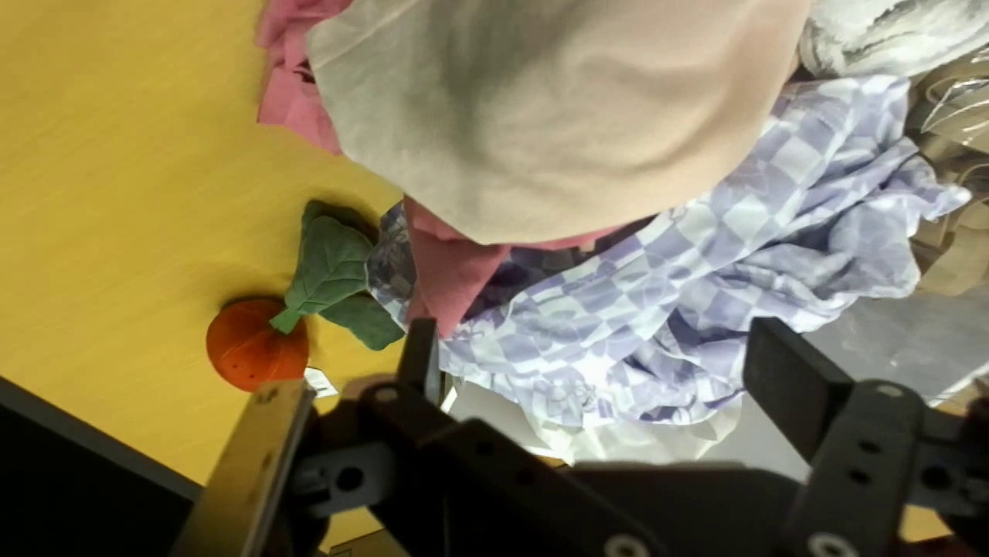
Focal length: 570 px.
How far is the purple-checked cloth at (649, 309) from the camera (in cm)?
26.3
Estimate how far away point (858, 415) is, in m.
0.100
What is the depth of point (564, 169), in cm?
20.1
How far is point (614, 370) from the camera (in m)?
0.268
